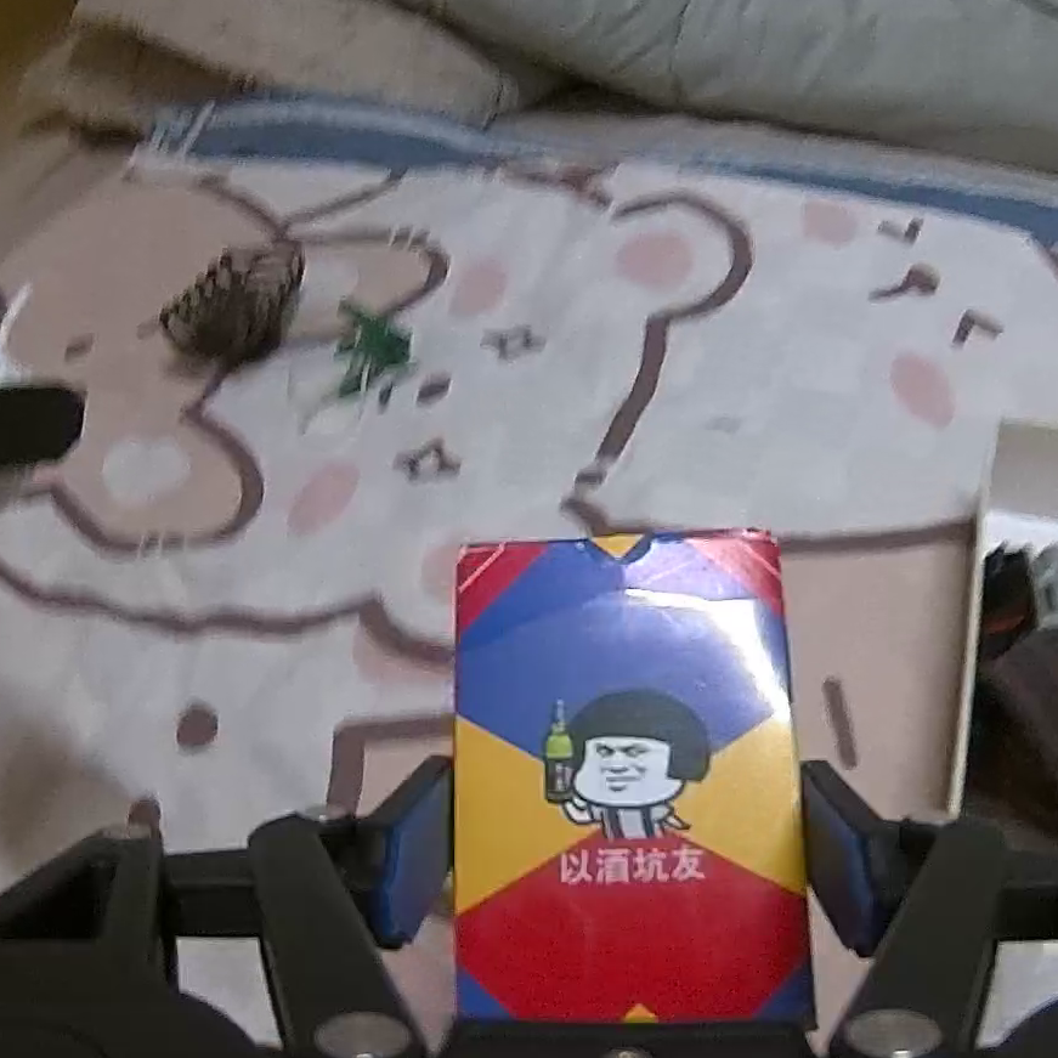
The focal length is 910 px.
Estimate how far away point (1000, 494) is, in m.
0.362
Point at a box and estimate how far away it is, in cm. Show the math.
Position in the image: (626, 754)
Opposite edges: (455, 784), (798, 774)
Apparent size = sqrt((798 - 455)**2 + (784 - 774)**2) = 343 px
Real size ~ 5.0 cm
Distance from the camera = focal length * real size / apparent size = 910 * 5.0 / 343 = 13.3 cm
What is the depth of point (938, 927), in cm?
7.1
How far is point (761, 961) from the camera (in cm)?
11.7
